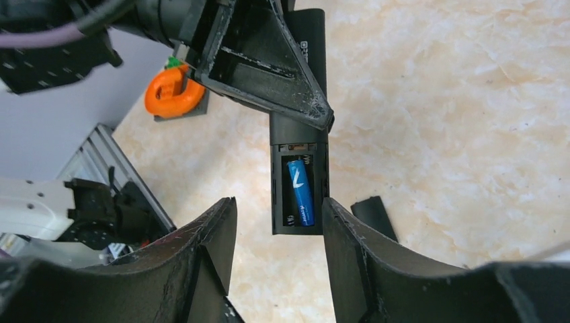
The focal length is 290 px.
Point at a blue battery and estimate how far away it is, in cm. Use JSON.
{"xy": [298, 171], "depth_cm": 18.6}
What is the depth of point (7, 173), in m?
0.60
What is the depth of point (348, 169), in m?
0.39
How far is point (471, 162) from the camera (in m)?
0.33
